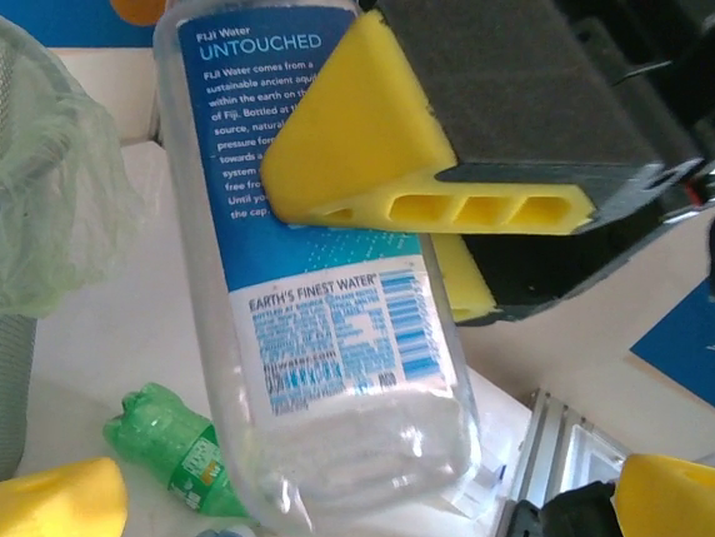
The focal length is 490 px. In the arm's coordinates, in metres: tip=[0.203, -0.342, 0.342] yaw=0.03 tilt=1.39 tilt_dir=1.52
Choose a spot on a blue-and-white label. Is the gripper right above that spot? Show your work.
Blue-and-white label: at (336, 318)
Spot straight below the gripper: (368, 482)
Error right in the image ~ -0.015 m
Error up in the image ~ 0.020 m
Image right, in the arm's axes = (cos(yaw), sin(yaw)) = (cos(0.03), sin(0.03)) = (1.000, 0.030)
Image up, in the arm's axes = (-sin(yaw), cos(yaw)) = (-0.030, 1.000)
Move = error right * image right + error up * image up = -0.015 * (1.000, 0.030) + 0.020 * (-0.030, 1.000) = (-0.016, 0.020) m
Target = tip + move = (0.203, -0.342) + (-0.016, 0.020) = (0.187, -0.322) m
Length of the move = sqrt((-0.016)**2 + 0.020**2) = 0.026 m
Lined up (within 0.02 m)? 0.026 >= 0.02, so no
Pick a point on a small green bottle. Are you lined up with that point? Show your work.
Small green bottle: at (158, 434)
Spot straight below the gripper: (368, 482)
Error right in the image ~ -0.060 m
Error up in the image ~ 0.183 m
Image right, in the arm's axes = (cos(yaw), sin(yaw)) = (cos(0.03), sin(0.03)) = (1.000, 0.030)
Image up, in the arm's axes = (-sin(yaw), cos(yaw)) = (-0.030, 1.000)
Move = error right * image right + error up * image up = -0.060 * (1.000, 0.030) + 0.183 * (-0.030, 1.000) = (-0.065, 0.181) m
Target = tip + move = (0.203, -0.342) + (-0.065, 0.181) = (0.138, -0.161) m
Length of the move = sqrt((-0.065)**2 + 0.181**2) = 0.192 m
Lined up (within 0.02 m)? 0.192 >= 0.02, so no
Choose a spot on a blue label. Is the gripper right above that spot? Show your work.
Blue label: at (253, 61)
Spot straight below the gripper: (368, 482)
Error right in the image ~ -0.046 m
Error up in the image ~ 0.058 m
Image right, in the arm's axes = (cos(yaw), sin(yaw)) = (cos(0.03), sin(0.03)) = (1.000, 0.030)
Image up, in the arm's axes = (-sin(yaw), cos(yaw)) = (-0.030, 1.000)
Move = error right * image right + error up * image up = -0.046 * (1.000, 0.030) + 0.058 * (-0.030, 1.000) = (-0.048, 0.057) m
Target = tip + move = (0.203, -0.342) + (-0.048, 0.057) = (0.155, -0.285) m
Length of the move = sqrt((-0.048)**2 + 0.057**2) = 0.075 m
Lined up (within 0.02 m)? 0.075 >= 0.02, so no
